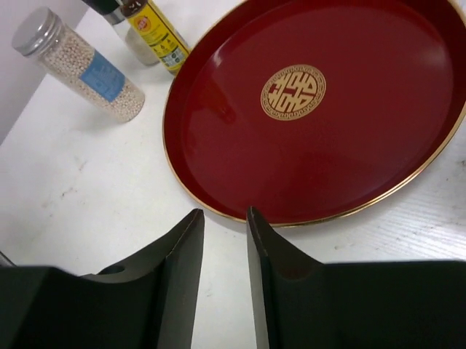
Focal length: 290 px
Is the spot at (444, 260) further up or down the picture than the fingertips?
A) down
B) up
A) down
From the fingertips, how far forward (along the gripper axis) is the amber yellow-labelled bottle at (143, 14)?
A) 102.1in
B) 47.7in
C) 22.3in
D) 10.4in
D) 10.4in
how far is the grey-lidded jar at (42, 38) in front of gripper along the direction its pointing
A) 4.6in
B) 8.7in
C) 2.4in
B) 8.7in
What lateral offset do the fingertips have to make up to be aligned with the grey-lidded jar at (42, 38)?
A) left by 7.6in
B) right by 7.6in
A) left by 7.6in
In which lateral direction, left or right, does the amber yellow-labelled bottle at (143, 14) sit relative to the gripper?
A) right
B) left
B) left
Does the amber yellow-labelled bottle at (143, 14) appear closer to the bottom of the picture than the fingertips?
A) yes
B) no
B) no
